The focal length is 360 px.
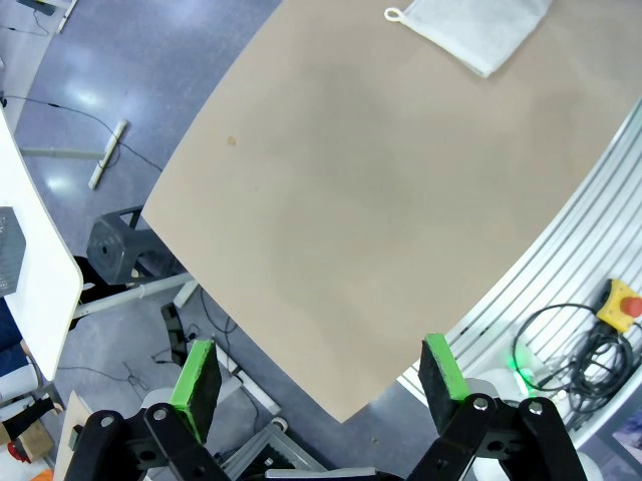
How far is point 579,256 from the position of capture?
577mm

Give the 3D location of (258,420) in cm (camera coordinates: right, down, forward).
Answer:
(-32.7, 90.8, 175.6)

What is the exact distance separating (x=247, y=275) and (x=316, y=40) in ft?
1.431

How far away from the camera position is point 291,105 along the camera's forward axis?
588 millimetres

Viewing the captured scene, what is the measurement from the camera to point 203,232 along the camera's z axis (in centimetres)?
67.6

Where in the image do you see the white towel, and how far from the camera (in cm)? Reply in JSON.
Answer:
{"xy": [476, 30], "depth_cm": 47.0}

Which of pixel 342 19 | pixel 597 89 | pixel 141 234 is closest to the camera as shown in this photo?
pixel 597 89

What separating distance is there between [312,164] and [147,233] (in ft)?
3.970

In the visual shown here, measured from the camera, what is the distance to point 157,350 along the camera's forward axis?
77.62 inches

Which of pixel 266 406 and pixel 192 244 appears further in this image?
pixel 266 406

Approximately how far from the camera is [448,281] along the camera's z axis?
537 mm

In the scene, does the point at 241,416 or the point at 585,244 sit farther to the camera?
the point at 241,416

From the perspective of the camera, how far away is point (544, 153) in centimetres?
46.5

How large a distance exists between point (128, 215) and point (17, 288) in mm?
906

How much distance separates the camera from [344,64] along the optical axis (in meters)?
0.549

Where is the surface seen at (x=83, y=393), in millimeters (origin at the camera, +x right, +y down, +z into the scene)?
(-1942, 1194, 2379)

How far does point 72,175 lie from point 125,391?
154.9 centimetres

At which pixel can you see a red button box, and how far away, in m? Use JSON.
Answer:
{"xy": [617, 306], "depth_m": 0.502}

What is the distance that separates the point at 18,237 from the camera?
0.940 m
